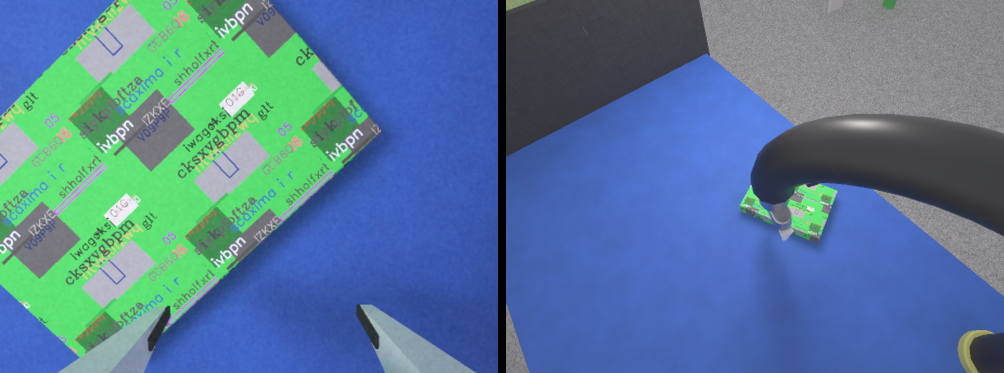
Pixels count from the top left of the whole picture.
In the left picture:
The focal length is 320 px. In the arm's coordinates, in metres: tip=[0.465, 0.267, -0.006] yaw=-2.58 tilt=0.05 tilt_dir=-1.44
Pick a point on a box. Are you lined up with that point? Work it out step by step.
Box: pixel (151, 152)
Where the gripper would land: (261, 264)
Offset right in the picture ≈ -0.053 m
Offset up in the picture ≈ 0.065 m
Picture right, in the arm's axes = (cos(yaw), sin(yaw)) = (cos(-2.58), sin(-2.58)) = (-0.846, -0.533)
Picture up, in the arm's axes = (-sin(yaw), cos(yaw)) = (0.533, -0.846)
Move = offset right × picture right + offset up × picture up = -0.053 × (-0.846, -0.533) + 0.065 × (0.533, -0.846) = (0.079, -0.027) m
Goal = tip + move = (0.465, 0.267) + (0.079, -0.027) = (0.544, 0.240) m
Length of the move = √(0.079² + (-0.027)²) = 0.083 m
Lined up (within 0.02 m)? 0.083 ≥ 0.02, so no
